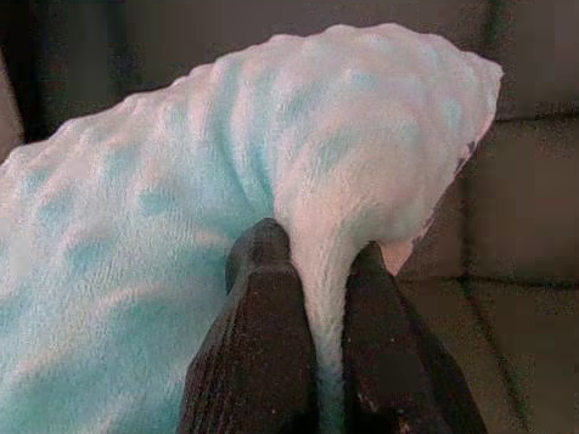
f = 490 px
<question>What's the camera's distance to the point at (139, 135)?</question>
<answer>12.6 centimeters</answer>
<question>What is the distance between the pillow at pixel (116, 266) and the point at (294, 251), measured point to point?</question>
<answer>3.8 centimeters</answer>
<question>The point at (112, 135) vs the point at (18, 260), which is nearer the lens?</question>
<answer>The point at (18, 260)</answer>
